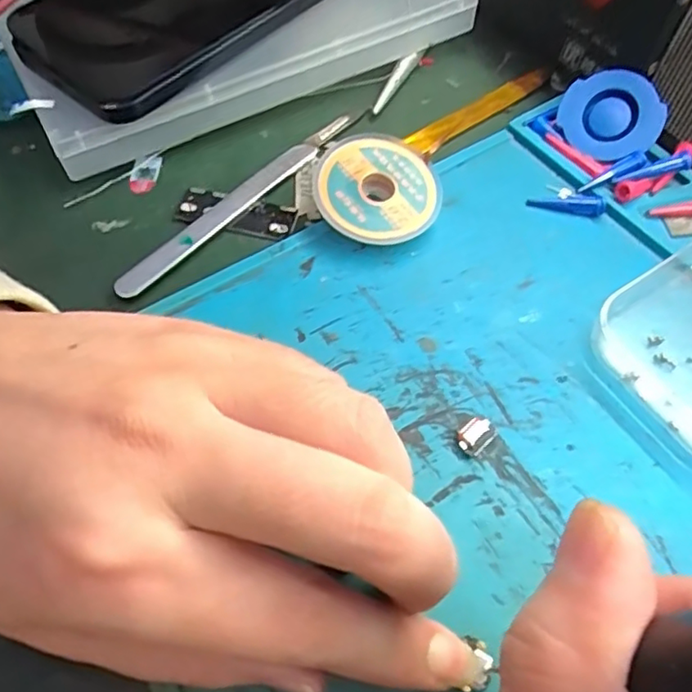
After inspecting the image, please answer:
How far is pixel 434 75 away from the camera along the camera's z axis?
0.898ft

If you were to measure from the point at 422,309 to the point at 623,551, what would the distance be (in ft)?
0.378

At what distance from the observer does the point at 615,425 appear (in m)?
0.185

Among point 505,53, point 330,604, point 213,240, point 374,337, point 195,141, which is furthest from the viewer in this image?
point 505,53

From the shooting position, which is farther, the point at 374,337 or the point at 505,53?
the point at 505,53

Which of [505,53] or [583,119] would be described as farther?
[505,53]

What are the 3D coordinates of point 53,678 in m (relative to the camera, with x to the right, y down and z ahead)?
(-0.071, 0.081, 0.148)

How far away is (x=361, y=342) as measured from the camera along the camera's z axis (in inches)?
7.83

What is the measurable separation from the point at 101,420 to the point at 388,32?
20.9cm

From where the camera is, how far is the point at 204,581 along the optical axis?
11.5cm

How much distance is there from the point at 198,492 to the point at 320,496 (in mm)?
23

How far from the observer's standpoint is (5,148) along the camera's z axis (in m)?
0.247

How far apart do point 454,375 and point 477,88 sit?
0.149m

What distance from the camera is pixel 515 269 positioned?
21.5 cm

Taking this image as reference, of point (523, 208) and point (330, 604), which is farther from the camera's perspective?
point (523, 208)

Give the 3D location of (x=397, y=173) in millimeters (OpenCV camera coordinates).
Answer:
(19, -62, 220)

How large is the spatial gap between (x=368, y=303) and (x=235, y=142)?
0.315ft

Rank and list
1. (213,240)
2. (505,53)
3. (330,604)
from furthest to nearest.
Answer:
(505,53), (213,240), (330,604)

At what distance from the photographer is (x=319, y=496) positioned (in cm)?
11.3

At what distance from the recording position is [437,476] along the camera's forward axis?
0.176 meters

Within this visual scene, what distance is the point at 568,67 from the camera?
0.256 m

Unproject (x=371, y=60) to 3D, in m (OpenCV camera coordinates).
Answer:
(0.011, -0.121, 0.261)

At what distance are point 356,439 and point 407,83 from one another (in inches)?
7.81
